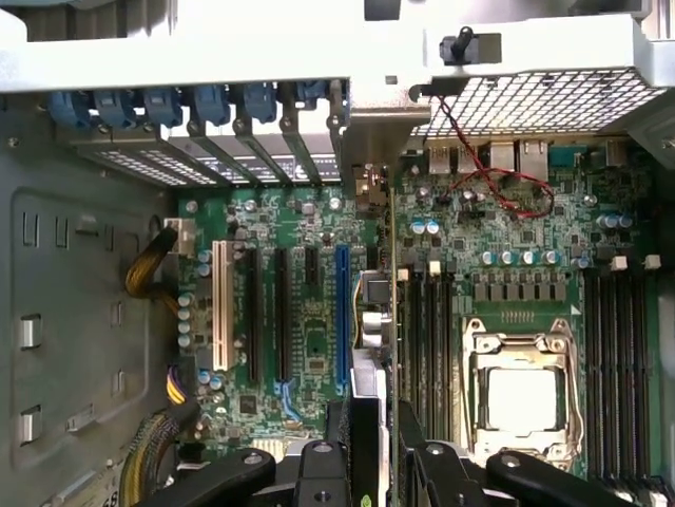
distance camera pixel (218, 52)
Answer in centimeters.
13.5 cm

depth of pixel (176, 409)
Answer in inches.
8.8 in

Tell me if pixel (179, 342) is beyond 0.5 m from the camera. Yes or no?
No

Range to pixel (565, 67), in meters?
0.130 m

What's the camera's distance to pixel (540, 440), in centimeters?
26.9 cm

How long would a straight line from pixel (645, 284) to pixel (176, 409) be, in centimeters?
30.0 cm

